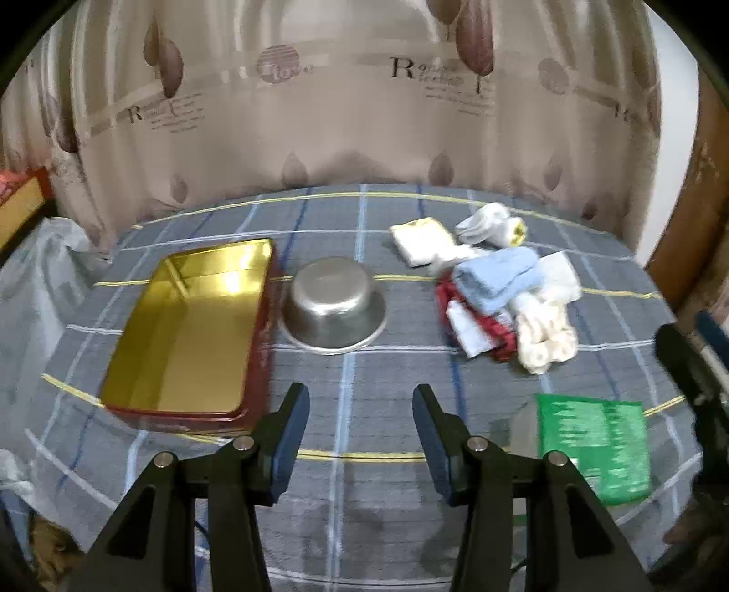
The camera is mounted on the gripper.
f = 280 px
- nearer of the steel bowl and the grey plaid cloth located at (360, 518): the grey plaid cloth
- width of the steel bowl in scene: 0.108 meters
